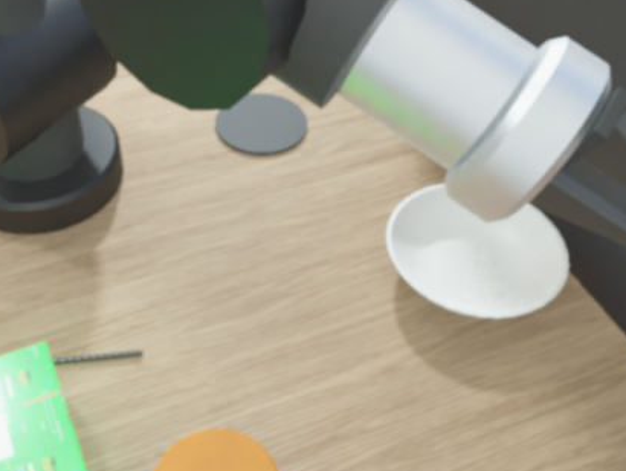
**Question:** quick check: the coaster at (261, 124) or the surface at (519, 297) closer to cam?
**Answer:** The surface at (519, 297).

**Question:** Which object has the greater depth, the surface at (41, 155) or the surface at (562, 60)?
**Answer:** The surface at (41, 155).

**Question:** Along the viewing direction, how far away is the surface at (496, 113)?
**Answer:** 30.9 centimeters.

